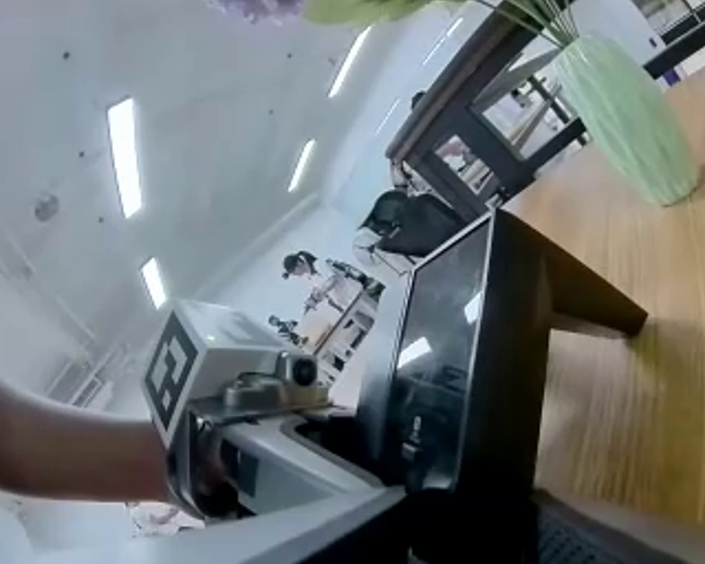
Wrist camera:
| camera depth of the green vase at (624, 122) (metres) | 0.148 |
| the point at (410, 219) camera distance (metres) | 1.621 |
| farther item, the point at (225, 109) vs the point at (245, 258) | point at (245, 258) |
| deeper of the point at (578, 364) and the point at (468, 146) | point at (468, 146) |
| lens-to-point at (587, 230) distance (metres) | 0.241 |
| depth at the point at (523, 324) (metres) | 0.093 |
